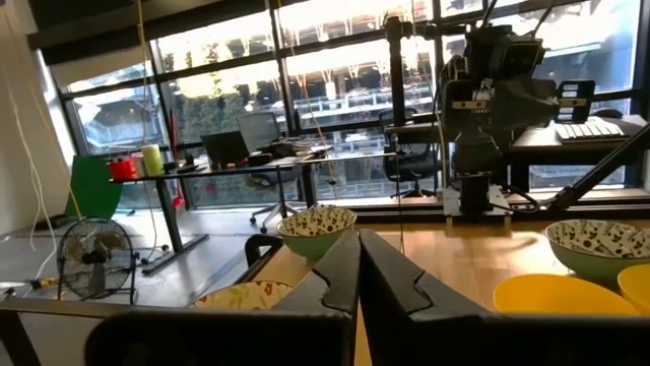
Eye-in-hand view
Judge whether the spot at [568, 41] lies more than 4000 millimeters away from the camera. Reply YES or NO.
NO
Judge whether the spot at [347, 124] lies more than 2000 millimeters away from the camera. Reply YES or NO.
YES
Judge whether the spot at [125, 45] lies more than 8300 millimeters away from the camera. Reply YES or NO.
NO
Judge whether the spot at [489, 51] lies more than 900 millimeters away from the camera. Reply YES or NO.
NO
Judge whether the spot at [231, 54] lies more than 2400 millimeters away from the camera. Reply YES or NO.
YES
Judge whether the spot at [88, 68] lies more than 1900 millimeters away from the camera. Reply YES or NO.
YES
